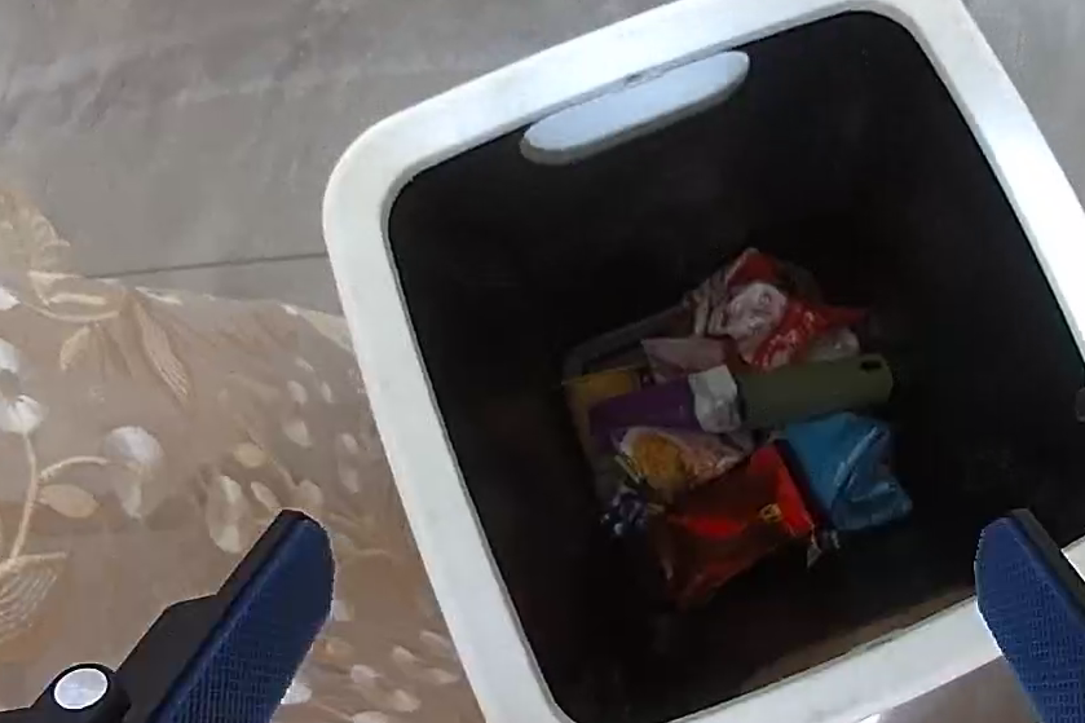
Answer true or false: the white-rimmed trash bin seen at (827,115) would be the longer one if set beside the red wrapper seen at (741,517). True
A tally swapped the sizes of the two items. Which item, the white-rimmed trash bin seen at (827,115) or the red wrapper, did it record as the small one? The white-rimmed trash bin
Scanning sideways across the image, starting from which edge, right or left, would the white-rimmed trash bin seen at (827,115) turn up sooner? Right
To move the red wrapper closer to the middle of the picture, which way would it have to go, right or left? Left
